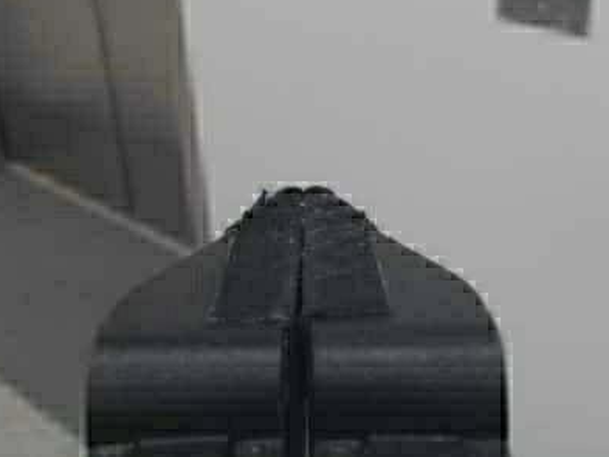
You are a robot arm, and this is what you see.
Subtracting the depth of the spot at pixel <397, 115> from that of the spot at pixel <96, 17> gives 0.76 metres.
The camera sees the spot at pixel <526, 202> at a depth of 1.15 metres.
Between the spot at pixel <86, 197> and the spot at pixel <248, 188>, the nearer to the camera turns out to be the spot at pixel <248, 188>.
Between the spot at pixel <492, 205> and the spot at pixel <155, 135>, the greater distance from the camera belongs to the spot at pixel <155, 135>.
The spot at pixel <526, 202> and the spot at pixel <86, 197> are 1.42 metres apart.
